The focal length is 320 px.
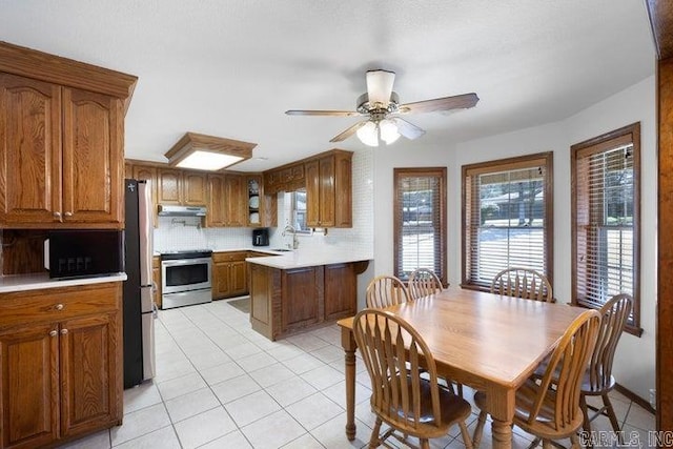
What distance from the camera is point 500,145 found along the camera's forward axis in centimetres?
360

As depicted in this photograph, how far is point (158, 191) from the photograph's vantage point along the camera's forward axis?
192 inches

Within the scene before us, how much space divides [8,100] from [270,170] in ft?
12.8

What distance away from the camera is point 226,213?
18.3ft

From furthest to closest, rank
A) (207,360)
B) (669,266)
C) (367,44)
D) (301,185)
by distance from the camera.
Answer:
(301,185), (207,360), (367,44), (669,266)

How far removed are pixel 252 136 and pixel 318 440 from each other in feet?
9.53

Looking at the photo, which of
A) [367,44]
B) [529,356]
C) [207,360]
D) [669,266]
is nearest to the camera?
[669,266]

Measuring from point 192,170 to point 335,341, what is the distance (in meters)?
3.61

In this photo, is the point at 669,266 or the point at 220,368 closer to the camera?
the point at 669,266

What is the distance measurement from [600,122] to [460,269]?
2064 millimetres

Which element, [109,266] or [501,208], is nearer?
[109,266]

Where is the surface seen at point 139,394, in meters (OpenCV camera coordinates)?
(-1.53, 1.32, 2.45)

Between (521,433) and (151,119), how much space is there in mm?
3776

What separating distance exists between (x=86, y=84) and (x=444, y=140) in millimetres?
3393

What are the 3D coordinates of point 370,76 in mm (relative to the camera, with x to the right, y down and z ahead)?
(199, -864, 1849)

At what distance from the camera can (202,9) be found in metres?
1.45

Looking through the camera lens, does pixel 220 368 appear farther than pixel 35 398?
Yes

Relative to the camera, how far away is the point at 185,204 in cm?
513

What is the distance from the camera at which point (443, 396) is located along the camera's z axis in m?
1.66

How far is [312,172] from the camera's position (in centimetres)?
463

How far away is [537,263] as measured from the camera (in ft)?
11.1

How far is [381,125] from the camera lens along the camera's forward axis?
2086mm

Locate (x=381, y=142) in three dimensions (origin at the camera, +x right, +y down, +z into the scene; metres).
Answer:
(0.55, -1.01, 3.90)
